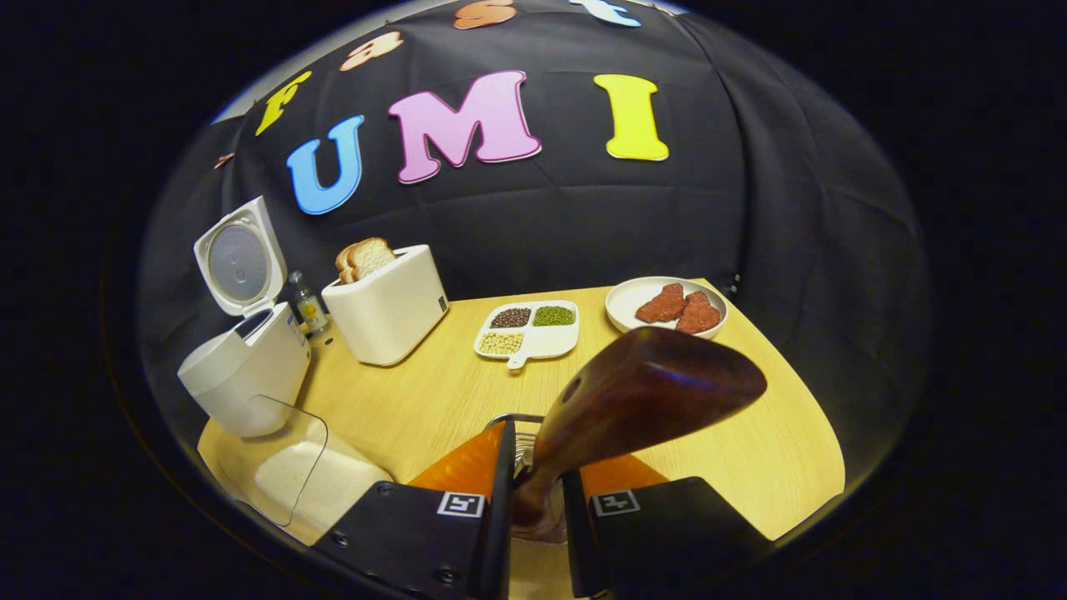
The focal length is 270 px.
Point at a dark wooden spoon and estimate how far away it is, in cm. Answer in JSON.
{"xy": [664, 382], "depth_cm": 4.8}
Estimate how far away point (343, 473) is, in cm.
13.7
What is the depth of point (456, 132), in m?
0.473
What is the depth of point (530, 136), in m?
0.479
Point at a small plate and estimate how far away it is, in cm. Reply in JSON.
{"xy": [550, 340], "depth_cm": 36.8}
